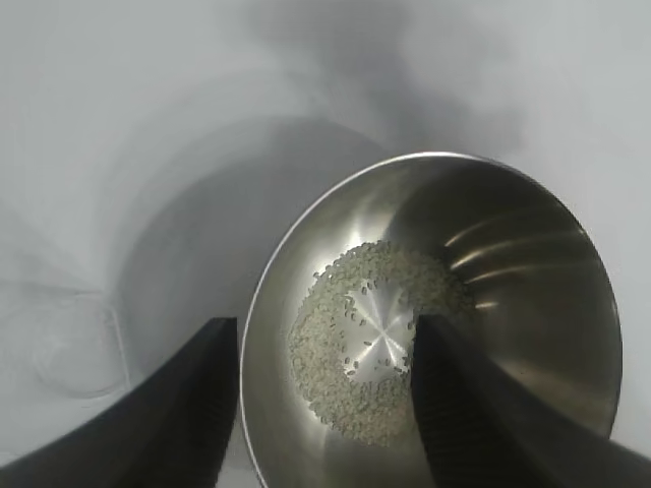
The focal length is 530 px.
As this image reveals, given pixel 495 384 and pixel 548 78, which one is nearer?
pixel 495 384

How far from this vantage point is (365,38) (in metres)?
0.379

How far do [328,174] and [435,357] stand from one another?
0.263m

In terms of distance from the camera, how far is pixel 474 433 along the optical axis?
0.268ft

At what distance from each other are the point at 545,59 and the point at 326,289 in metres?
0.242

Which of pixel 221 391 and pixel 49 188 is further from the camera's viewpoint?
pixel 49 188

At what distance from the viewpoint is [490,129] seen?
38.3cm

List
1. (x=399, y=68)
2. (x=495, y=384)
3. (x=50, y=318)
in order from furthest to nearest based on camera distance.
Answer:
(x=399, y=68) → (x=50, y=318) → (x=495, y=384)

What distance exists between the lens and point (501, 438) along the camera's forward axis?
71 mm

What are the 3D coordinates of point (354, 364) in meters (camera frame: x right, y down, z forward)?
(0.015, 0.091, 0.346)

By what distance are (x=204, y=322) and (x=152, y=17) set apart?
7.78 inches

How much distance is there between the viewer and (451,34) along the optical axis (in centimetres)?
39.3

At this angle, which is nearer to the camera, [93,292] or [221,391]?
[221,391]

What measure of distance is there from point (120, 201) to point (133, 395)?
256 millimetres

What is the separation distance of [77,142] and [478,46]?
286 millimetres

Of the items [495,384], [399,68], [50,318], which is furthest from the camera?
[399,68]

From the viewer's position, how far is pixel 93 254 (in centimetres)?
31.3

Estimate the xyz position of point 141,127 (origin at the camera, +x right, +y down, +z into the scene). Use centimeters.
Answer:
(-11.8, -6.2, 32.5)

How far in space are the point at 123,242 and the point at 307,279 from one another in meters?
0.115

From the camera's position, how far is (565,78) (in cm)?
39.7

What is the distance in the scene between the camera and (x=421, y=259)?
354 mm

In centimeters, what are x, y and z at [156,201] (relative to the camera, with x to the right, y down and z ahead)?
(-11.0, -1.6, 32.6)

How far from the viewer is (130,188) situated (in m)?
0.321
